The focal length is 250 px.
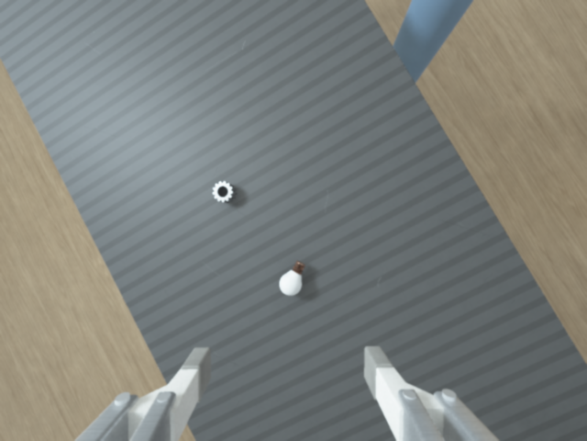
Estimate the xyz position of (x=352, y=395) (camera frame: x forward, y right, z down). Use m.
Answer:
(0.332, 0.079, 0.235)

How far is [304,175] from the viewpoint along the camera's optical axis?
1.112 feet

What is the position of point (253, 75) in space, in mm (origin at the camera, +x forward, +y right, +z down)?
(346, -56, -202)

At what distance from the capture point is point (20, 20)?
1.263 ft

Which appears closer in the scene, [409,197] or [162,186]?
[409,197]

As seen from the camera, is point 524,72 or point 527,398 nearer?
point 527,398

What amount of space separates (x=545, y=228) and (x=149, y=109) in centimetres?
147.5

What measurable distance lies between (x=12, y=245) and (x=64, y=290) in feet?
1.274

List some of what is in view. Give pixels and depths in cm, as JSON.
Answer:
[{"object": "bulb", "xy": [293, 279], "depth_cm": 31.5}, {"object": "gear", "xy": [220, 190], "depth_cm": 34.4}]

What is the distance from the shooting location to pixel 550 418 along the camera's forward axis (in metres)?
0.307

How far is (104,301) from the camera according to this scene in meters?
1.269

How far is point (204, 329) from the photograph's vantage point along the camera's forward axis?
353 millimetres

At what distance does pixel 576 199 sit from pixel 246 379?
1.473m

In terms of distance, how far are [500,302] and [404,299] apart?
4.61 inches

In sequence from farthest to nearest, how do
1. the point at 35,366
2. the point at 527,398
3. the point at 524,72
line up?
the point at 35,366
the point at 524,72
the point at 527,398

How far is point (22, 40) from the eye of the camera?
1.261ft

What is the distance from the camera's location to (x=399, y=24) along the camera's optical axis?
111.9 centimetres

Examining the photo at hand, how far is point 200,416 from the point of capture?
354mm
